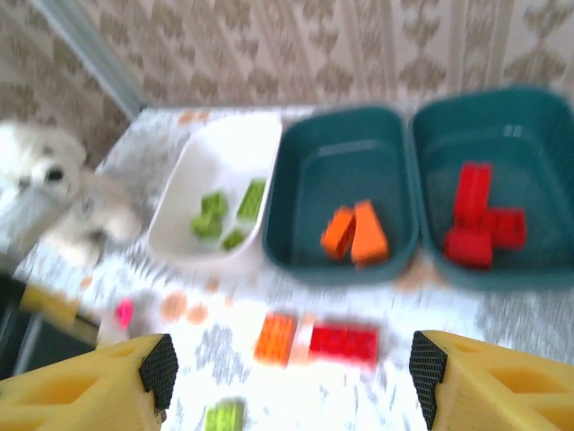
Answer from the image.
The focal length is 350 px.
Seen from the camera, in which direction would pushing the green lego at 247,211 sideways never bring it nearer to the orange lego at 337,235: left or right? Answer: left
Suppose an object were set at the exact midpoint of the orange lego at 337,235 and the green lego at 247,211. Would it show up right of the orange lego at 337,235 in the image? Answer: no
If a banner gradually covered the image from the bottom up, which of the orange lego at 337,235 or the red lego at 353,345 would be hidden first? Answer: the red lego
